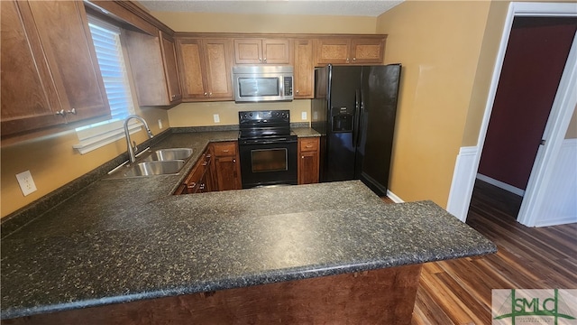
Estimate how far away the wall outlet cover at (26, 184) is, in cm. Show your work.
Opposite edges: (21, 172), (30, 194)
Physical span ≈ 12.3 cm
Apparent span = √((30 − 21)² + (194 − 172)²) = 24 px
Focal length ≈ 230 px
Depth = focal length × physical span / apparent span = 230 × 12.3 / 24 = 117.9 cm
